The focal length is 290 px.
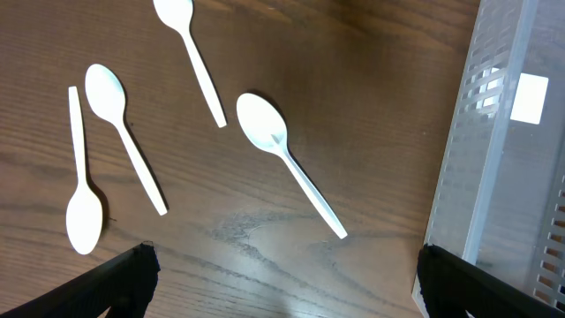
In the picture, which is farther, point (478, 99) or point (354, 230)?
point (354, 230)

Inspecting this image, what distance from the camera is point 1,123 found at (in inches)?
11.58

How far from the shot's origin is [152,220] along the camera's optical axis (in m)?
0.289

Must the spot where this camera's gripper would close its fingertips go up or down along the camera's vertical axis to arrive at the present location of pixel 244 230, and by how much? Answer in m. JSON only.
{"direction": "down", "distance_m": 0.036}

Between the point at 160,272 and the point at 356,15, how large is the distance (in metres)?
0.322

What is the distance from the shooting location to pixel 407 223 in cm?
27.8

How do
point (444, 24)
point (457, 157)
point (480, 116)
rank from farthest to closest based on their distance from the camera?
point (444, 24) → point (457, 157) → point (480, 116)

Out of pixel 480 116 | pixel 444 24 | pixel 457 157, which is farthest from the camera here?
pixel 444 24

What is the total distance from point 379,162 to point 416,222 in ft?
0.223

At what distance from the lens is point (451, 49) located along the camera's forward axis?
275mm

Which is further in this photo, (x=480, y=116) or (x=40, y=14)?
(x=40, y=14)

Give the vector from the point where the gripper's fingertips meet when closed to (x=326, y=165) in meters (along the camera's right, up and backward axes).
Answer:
(0.041, 0.028, -0.185)

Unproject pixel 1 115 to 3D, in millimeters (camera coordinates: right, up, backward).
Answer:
(-293, 46, -294)

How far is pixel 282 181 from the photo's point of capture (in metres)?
0.282

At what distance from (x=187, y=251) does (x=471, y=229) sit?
9.77 inches

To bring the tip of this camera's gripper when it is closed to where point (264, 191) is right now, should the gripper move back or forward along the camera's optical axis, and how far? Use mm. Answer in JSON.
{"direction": "forward", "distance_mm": 188}

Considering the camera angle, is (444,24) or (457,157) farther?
(444,24)

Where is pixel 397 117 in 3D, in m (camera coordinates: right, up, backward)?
(0.109, 0.041, -0.277)

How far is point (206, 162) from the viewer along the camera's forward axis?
11.24 inches

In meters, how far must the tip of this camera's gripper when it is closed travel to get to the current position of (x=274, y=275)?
0.206

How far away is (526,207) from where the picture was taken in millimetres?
270

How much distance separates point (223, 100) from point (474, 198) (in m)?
0.228

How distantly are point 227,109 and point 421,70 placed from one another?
193 mm

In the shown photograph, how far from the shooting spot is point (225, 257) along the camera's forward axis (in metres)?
0.286

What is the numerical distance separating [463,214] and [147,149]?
0.938ft

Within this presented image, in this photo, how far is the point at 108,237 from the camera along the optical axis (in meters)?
0.291

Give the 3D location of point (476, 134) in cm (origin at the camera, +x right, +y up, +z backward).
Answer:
(14.6, 1.9, -21.7)
